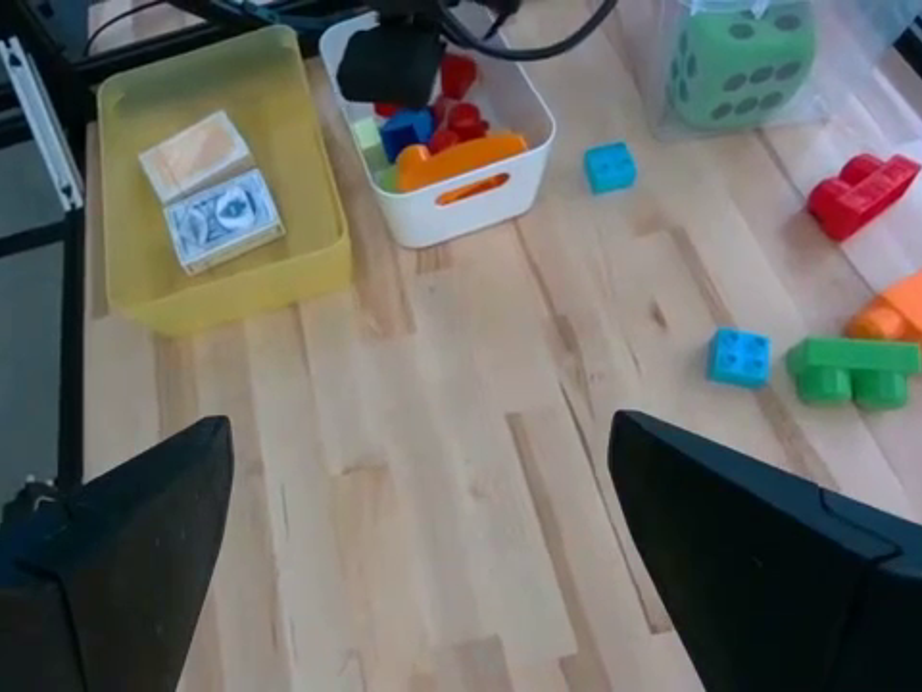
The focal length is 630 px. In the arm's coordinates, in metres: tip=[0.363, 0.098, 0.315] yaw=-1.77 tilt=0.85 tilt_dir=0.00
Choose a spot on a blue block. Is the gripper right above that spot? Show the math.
Blue block: at (736, 346)
Where the gripper would land: (509, 596)
Error right in the image ≈ 0.163 m
Error up in the image ≈ 0.150 m
Image right, in the arm's axes = (cos(yaw), sin(yaw)) = (cos(-1.77), sin(-1.77)) = (-0.198, -0.980)
Image up, in the arm's axes = (-sin(yaw), cos(yaw)) = (0.980, -0.198)
Move = error right × image right + error up × image up = 0.163 × (-0.198, -0.980) + 0.150 × (0.980, -0.198) = (0.115, -0.189) m
Target = tip + move = (0.363, 0.098) + (0.115, -0.189) = (0.478, -0.091) m
Length of the move = √(0.115² + (-0.189)²) = 0.221 m
Lined up (within 0.02 m)? 0.221 ≥ 0.02, so no
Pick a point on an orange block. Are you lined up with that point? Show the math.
Orange block: at (921, 310)
Where the gripper would land: (509, 596)
Error right in the image ≈ 0.274 m
Error up in the image ≈ 0.162 m
Image right, in the arm's axes = (cos(yaw), sin(yaw)) = (cos(-1.77), sin(-1.77)) = (-0.198, -0.980)
Image up, in the arm's axes = (-sin(yaw), cos(yaw)) = (0.980, -0.198)
Move = error right × image right + error up × image up = 0.274 × (-0.198, -0.980) + 0.162 × (0.980, -0.198) = (0.105, -0.301) m
Target = tip + move = (0.363, 0.098) + (0.105, -0.301) = (0.468, -0.203) m
Length of the move = √(0.105² + (-0.301)²) = 0.319 m
Lined up (within 0.02 m)? 0.319 ≥ 0.02, so no
